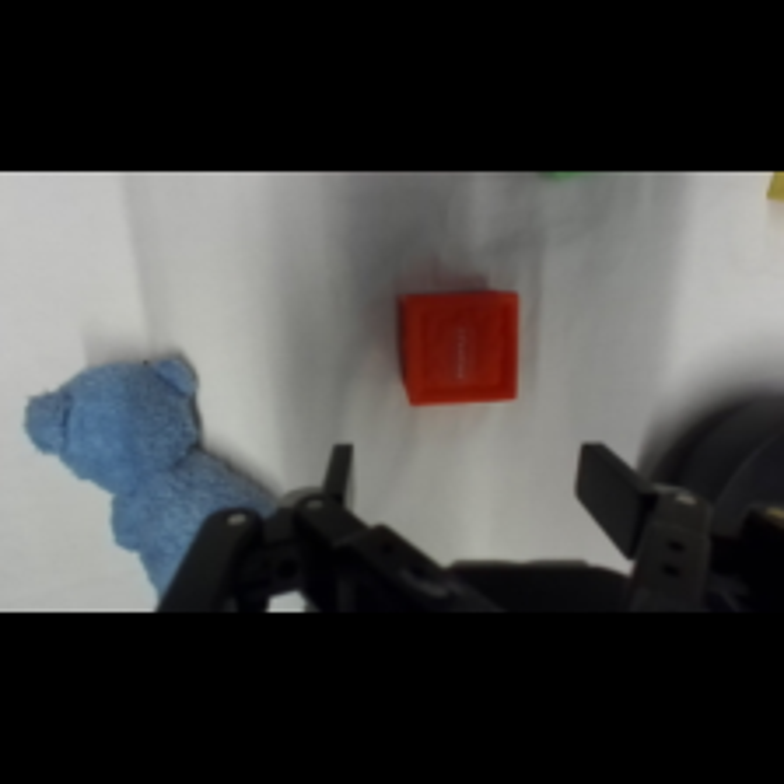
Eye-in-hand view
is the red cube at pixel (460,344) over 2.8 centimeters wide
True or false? True
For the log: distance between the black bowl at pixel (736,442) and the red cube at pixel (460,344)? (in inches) 6.4 inches
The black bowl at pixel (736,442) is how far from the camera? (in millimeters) 229 millimeters
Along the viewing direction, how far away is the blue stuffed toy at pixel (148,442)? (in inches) 8.9 inches
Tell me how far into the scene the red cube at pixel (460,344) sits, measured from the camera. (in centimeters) 20.8 centimeters
